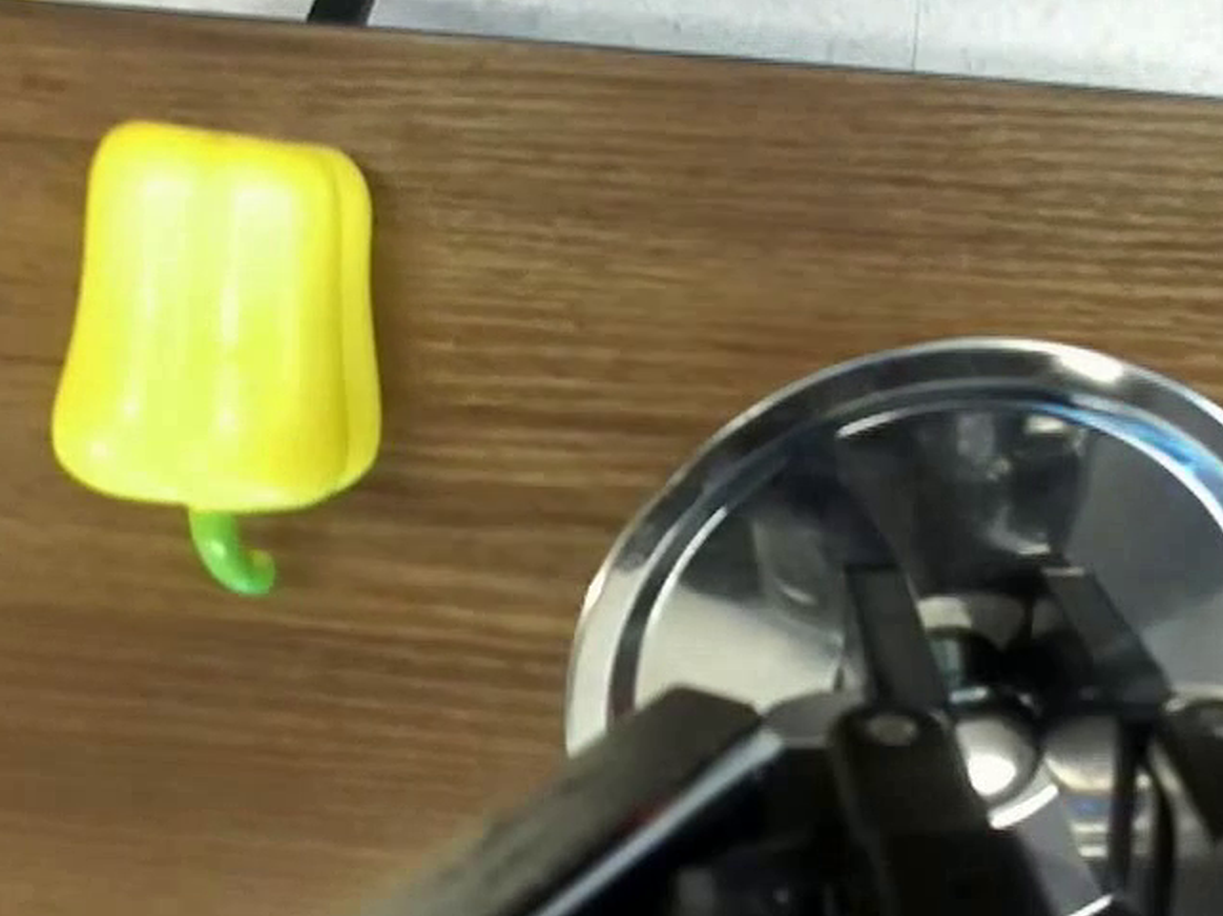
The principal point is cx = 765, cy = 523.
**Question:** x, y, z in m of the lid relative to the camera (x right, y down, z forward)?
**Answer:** (0.036, -0.009, 0.189)

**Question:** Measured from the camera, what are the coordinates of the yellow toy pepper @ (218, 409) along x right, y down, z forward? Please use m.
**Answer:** (-0.088, -0.018, 0.229)

